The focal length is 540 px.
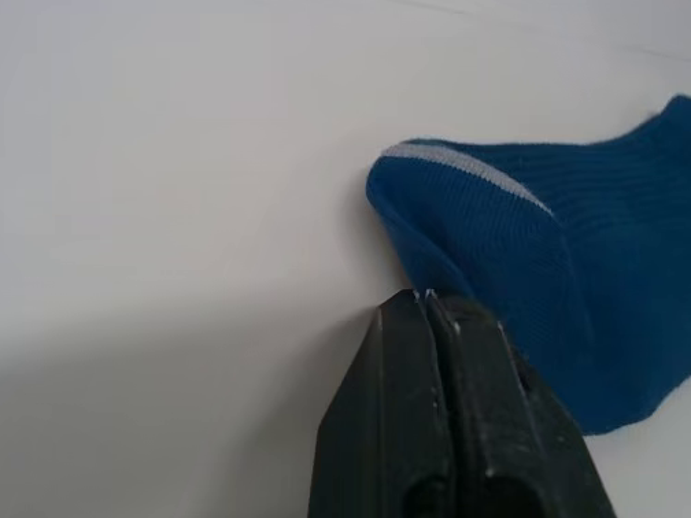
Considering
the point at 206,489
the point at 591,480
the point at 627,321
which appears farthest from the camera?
the point at 627,321

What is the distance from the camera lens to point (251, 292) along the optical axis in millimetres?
98

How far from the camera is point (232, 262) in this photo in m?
0.100

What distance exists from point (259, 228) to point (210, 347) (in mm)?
25

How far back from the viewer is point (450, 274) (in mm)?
97

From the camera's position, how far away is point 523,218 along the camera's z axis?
0.105 m

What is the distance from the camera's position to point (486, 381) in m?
0.064

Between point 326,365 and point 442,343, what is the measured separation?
0.031 meters

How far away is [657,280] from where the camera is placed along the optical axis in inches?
5.09

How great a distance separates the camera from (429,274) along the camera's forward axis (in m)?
0.098

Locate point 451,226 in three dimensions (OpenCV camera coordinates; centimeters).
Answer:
(2.0, -0.6, 10.1)

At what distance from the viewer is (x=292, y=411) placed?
0.093 m

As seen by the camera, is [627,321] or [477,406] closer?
[477,406]

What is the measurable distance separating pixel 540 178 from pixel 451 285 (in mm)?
50

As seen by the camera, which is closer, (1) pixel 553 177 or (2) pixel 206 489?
(2) pixel 206 489

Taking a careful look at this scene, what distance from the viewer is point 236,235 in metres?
0.103

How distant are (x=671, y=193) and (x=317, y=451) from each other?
0.143 metres

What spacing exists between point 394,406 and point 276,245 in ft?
0.166

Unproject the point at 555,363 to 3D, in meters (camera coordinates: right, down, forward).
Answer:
(0.041, 0.021, 0.104)

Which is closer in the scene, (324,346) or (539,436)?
(539,436)

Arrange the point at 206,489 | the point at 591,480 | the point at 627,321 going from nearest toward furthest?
the point at 591,480 → the point at 206,489 → the point at 627,321

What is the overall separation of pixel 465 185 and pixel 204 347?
0.183ft

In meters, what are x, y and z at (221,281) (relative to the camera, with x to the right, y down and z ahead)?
(-0.022, 0.004, 0.098)
